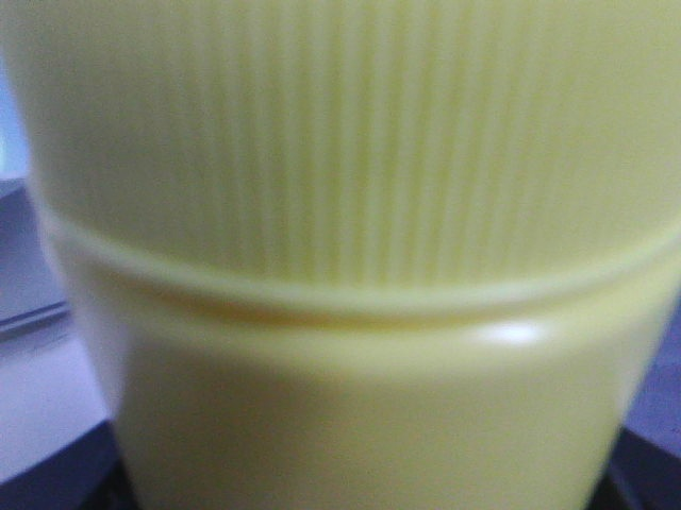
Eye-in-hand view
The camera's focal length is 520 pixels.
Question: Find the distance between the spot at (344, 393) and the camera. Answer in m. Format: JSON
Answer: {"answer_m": 0.066}

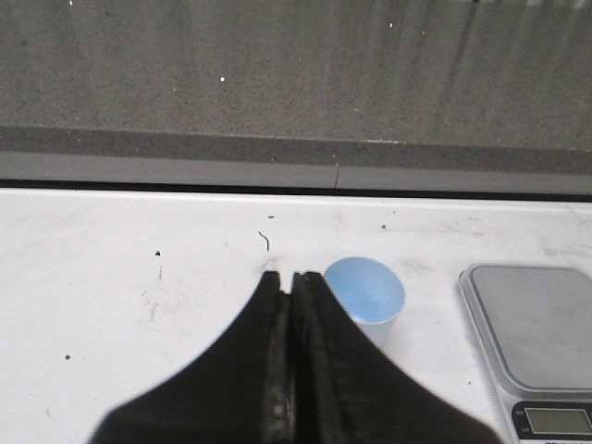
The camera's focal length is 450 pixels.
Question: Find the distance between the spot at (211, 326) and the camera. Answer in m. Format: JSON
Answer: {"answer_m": 0.458}

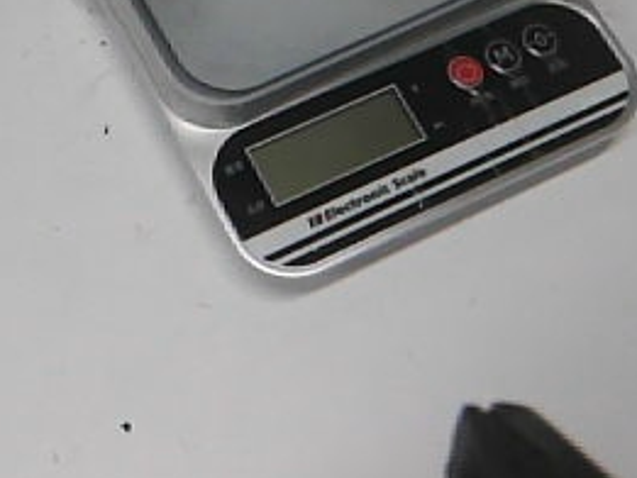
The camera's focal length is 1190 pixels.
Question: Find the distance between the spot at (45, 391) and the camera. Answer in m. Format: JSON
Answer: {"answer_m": 0.349}

